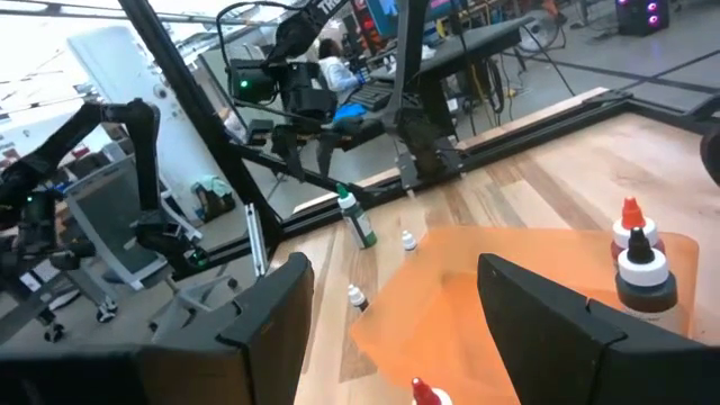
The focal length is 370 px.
Quick one: point 612,192 or point 510,368, which is farther out from the camera?
point 612,192
Of point 95,20 and point 266,322, is the latter farther from the camera?
No
Does point 591,66 appear closer to the camera than point 522,244 in this picture?
No
What's the range from the camera to point 44,104 (centimeters)? Leave out the unit.
367.6
What distance separates point 510,368 from point 591,66 (centimeters)? Leave out the unit.
427.5
what is distance between point 522,244 and point 266,322
Report lengths in centimeters. Leave out the unit.
38.2
